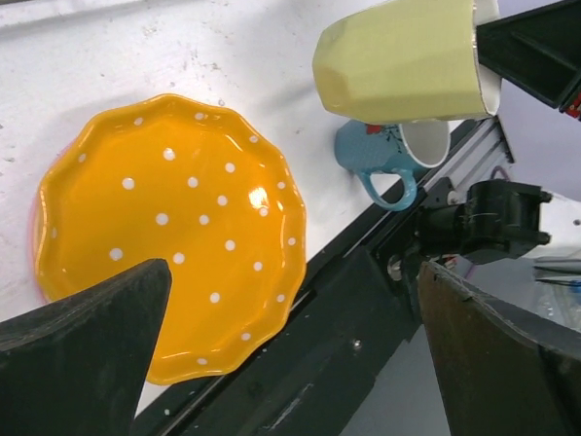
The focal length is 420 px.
**Question:** If the camera focused exactly on the pale-yellow mug @ <399, 73>, would the blue mug @ <399, 149> be blurred because it lies behind the focus or in front of the focus?
1: behind the focus
2: in front of the focus
**Answer:** 1: behind the focus

**Question:** Which of the blue mug @ <399, 149> or the pale-yellow mug @ <399, 73> could the wrist camera touch with a shorter straight move?
1: the blue mug
2: the pale-yellow mug
**Answer:** 2: the pale-yellow mug

**Question:** A hand reaching in from which edge of the photo is less likely to knock the blue mug @ <399, 149>, left or right?
1: left
2: right
**Answer:** 1: left

**Question:** Ranking the objects by how close they appear to the image's bottom edge, closest first, does the pale-yellow mug @ <399, 73> rank above the blue mug @ <399, 149>?
1: yes
2: no
**Answer:** 2: no

